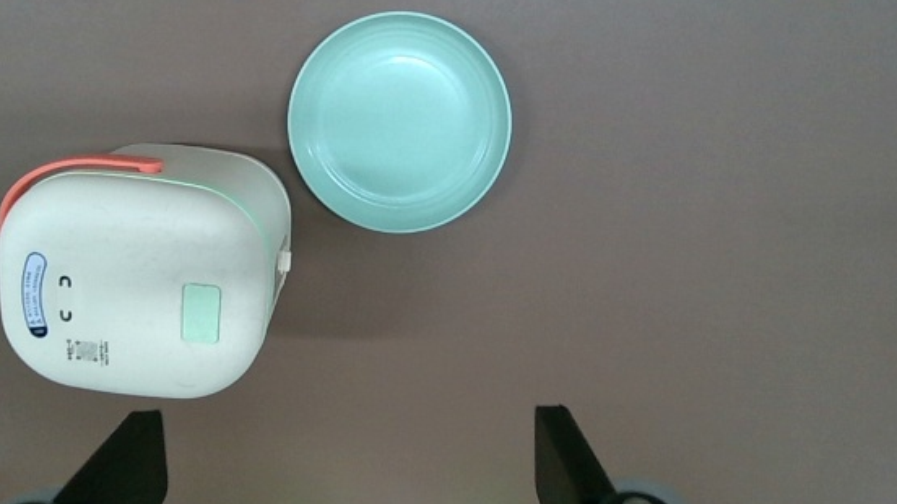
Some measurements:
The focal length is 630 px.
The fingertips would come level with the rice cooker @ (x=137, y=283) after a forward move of 0.268 m.
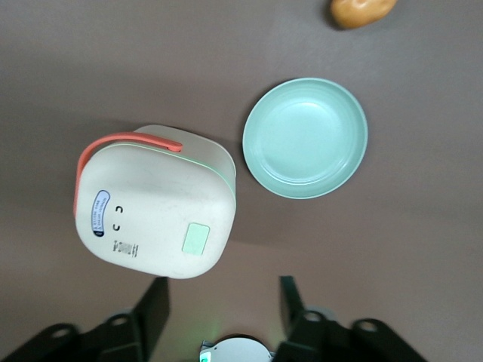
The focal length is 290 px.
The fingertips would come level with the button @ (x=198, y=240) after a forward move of 0.192 m.
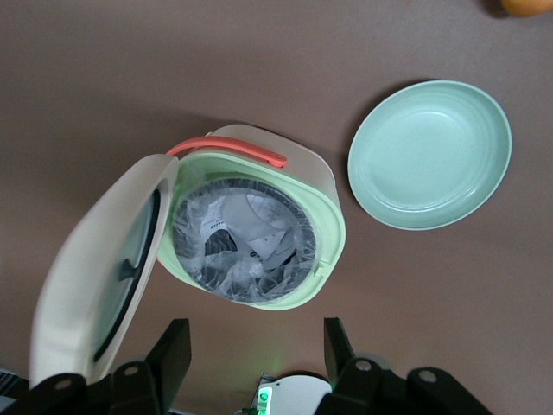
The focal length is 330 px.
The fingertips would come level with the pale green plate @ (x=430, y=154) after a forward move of 0.296 m.
